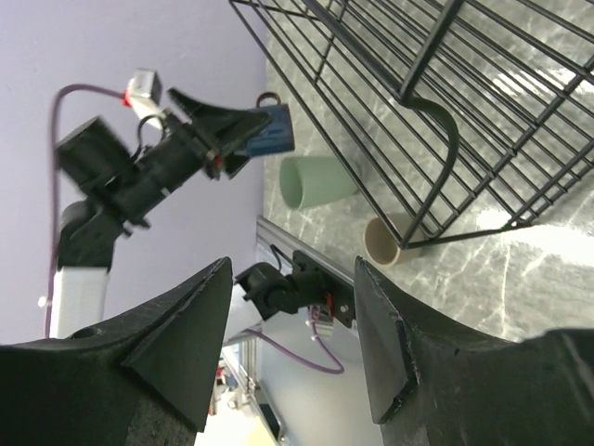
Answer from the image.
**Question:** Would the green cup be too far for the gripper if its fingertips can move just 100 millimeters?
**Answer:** yep

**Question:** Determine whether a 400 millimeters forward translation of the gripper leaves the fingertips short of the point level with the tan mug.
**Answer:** nope

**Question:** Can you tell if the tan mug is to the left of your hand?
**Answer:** nope

